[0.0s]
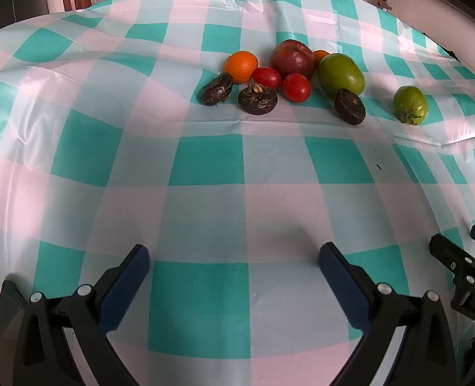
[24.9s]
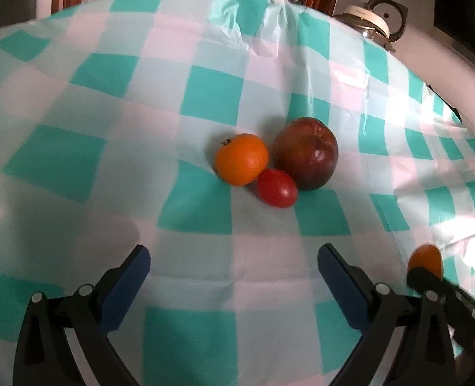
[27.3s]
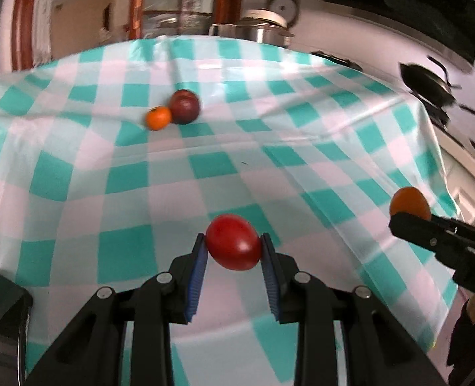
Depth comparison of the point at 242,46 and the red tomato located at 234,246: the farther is the point at 242,46.
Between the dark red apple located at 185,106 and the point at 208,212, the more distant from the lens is the dark red apple located at 185,106.
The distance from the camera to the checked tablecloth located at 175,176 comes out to 24.0 centimetres.
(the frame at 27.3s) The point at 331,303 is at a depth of 6.5 centimetres.
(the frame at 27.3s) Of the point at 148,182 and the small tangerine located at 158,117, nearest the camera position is the point at 148,182.
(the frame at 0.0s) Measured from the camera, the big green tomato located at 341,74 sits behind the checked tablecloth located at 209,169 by 3.3 centimetres.
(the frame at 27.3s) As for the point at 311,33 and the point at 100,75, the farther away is the point at 311,33.
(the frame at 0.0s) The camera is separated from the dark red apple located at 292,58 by 20.4 centimetres.
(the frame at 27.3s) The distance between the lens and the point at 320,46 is 93.2 centimetres.
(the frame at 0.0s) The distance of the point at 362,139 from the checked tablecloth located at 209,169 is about 15.8 centimetres.
